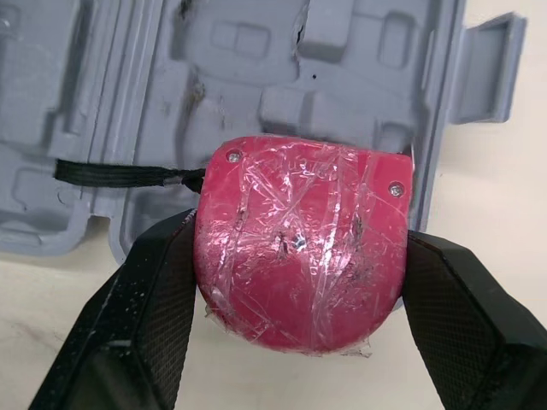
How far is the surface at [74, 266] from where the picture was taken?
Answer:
approximately 144 millimetres
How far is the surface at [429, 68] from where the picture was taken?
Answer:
approximately 138 millimetres
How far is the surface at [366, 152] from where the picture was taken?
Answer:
approximately 93 millimetres
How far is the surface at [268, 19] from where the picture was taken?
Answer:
approximately 143 millimetres
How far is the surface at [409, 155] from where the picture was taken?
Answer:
approximately 141 millimetres
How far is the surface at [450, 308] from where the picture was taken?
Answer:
approximately 70 millimetres
